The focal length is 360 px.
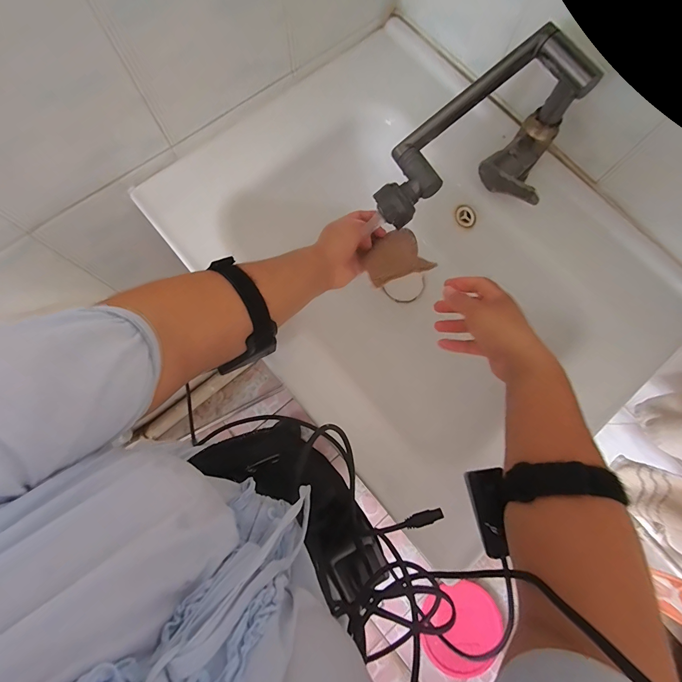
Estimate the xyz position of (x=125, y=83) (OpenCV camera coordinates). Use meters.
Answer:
(-0.221, -0.265, 0.367)

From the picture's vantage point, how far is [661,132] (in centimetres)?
38.3

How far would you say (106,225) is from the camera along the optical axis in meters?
0.477

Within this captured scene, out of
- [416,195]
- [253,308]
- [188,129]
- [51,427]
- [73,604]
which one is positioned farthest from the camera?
[188,129]

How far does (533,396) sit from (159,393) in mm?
300

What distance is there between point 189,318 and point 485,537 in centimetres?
31.1

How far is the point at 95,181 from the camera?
0.430 meters

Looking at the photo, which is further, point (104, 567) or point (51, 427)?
point (51, 427)

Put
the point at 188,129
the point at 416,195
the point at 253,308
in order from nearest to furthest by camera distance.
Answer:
the point at 253,308, the point at 416,195, the point at 188,129

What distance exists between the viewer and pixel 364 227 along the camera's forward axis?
16.45 inches

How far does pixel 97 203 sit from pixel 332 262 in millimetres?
316

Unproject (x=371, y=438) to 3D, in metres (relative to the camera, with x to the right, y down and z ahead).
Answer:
(0.040, 0.127, 0.467)

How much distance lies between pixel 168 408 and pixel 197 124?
0.916 metres

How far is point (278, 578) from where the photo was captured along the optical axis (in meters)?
0.220

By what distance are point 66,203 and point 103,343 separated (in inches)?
13.00

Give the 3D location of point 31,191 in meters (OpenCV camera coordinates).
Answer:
(-0.344, -0.166, 0.395)

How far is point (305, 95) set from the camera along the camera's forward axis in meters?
0.502

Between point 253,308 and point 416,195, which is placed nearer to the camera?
point 253,308

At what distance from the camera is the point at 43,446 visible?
17.3 cm

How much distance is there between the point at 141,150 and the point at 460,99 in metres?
0.377

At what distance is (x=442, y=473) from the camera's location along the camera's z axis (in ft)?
1.393

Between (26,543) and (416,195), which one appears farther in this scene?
(416,195)

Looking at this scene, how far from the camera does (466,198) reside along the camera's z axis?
52.9cm
